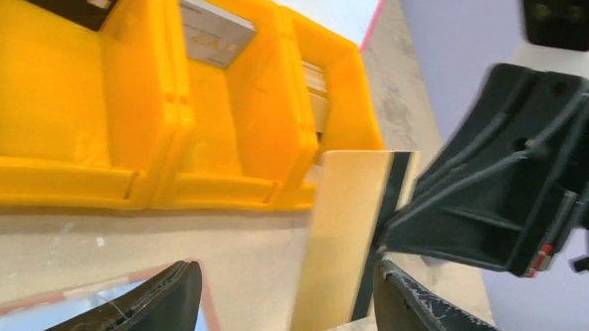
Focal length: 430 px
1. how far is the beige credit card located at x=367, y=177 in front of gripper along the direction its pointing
1.6 in
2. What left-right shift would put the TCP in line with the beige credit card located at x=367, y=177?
Right: 1.2 in
